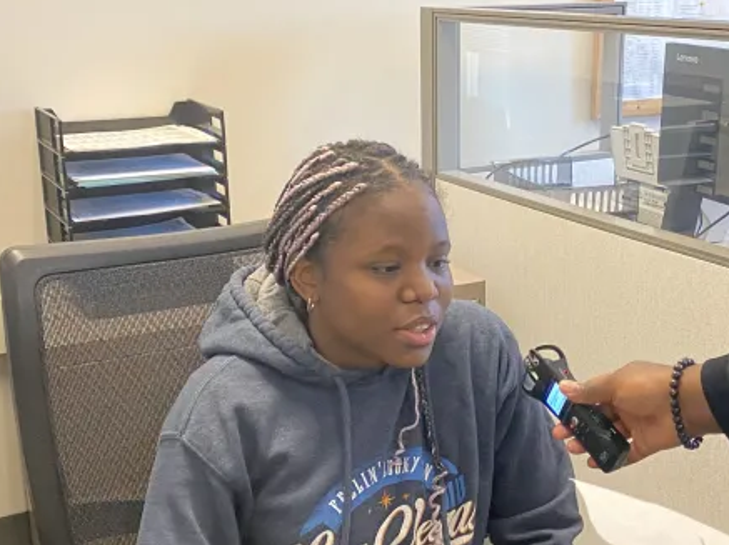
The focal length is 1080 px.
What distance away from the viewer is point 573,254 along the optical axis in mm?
2186

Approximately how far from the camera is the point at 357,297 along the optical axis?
113 centimetres

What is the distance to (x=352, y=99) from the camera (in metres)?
2.80

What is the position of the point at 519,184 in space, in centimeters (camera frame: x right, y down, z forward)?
(37, -21, 258)

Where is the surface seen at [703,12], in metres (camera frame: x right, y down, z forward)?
(1.05, -0.81, 3.32)

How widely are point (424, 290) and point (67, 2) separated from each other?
1.62 meters

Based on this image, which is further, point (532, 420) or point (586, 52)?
point (586, 52)

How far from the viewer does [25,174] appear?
2.49 meters

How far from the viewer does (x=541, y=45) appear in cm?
295

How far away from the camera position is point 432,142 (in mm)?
2640

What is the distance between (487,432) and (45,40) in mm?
1629

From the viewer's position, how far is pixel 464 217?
8.27ft

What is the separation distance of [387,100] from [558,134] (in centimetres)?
51

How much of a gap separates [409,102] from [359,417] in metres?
1.82

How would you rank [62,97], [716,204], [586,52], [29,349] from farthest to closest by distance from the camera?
1. [586,52]
2. [62,97]
3. [716,204]
4. [29,349]

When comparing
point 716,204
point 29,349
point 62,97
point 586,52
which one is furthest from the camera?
point 586,52

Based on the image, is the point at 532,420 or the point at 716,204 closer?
the point at 532,420

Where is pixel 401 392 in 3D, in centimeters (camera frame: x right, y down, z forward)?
(4, 13, 120)

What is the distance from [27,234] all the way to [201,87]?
0.53 metres

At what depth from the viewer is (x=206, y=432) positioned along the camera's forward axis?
1092 millimetres

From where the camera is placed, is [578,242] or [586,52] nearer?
[578,242]

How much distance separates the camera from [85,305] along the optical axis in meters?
1.27

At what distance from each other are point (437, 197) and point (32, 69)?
1529 mm
